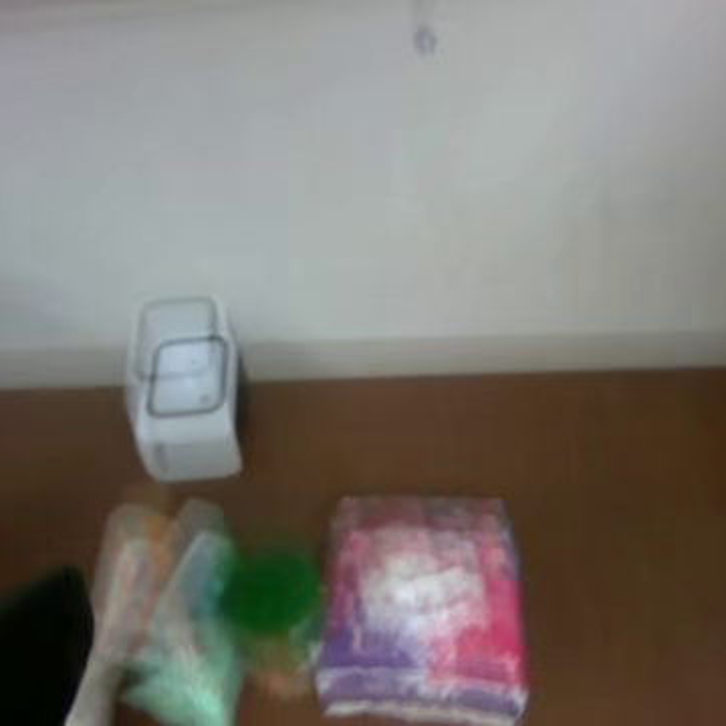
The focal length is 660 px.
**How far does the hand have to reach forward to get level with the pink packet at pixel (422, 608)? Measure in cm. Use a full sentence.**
Along where the gripper points, the separation between its tips and the pink packet at pixel (422, 608) is 24.6 cm.

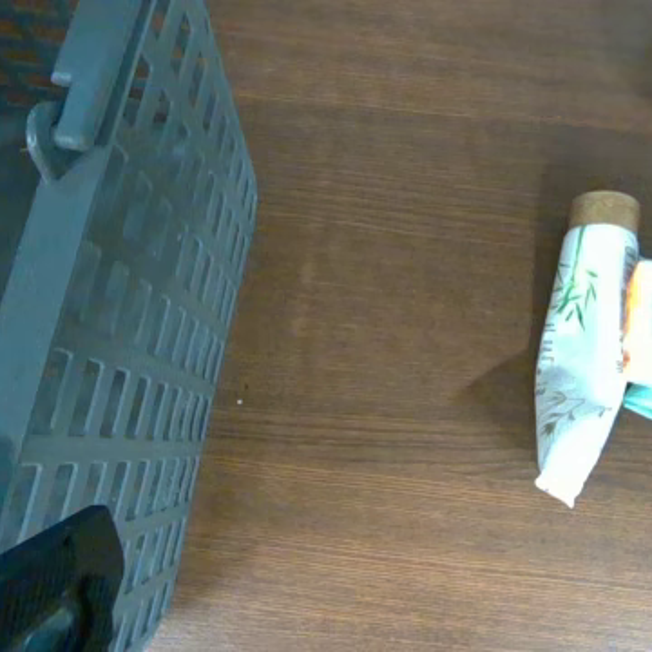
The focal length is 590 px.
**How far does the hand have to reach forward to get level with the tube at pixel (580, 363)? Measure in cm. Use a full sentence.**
Along where the gripper points, the separation between its tips and the tube at pixel (580, 363) is 25.9 cm.

